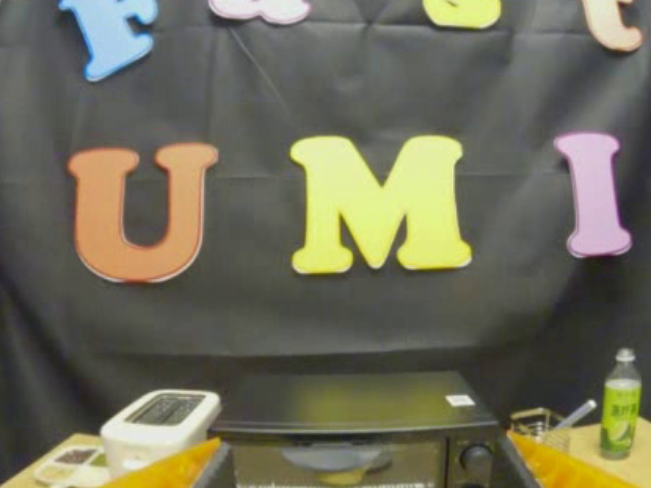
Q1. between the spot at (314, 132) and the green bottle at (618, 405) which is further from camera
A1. spot at (314, 132)

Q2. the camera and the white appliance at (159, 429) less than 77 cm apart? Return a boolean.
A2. true

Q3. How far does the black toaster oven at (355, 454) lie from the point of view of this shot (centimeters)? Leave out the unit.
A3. 50.5

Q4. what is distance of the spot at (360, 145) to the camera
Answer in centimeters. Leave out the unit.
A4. 98.7

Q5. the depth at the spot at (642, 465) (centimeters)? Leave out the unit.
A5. 60.7

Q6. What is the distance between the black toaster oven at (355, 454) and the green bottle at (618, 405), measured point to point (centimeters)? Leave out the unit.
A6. 44.8

